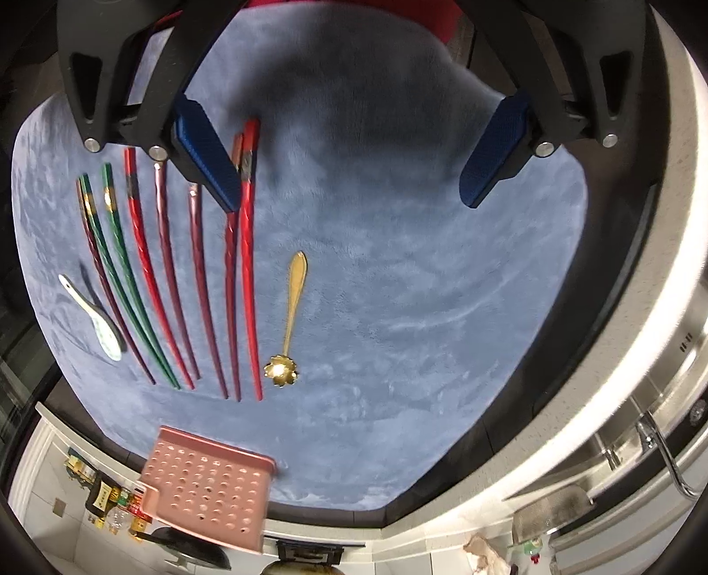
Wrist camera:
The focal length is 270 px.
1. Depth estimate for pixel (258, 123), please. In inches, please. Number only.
5.2
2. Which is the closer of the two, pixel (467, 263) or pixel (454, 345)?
pixel (467, 263)
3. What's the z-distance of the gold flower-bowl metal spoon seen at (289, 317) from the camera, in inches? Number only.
7.8
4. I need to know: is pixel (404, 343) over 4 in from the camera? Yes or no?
Yes
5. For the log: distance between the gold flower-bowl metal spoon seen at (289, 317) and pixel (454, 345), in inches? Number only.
5.3
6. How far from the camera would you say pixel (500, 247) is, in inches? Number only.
6.8
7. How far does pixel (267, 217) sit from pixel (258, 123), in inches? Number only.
2.4
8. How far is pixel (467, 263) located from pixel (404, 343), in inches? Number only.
3.1
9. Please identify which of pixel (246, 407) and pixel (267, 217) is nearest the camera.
pixel (267, 217)
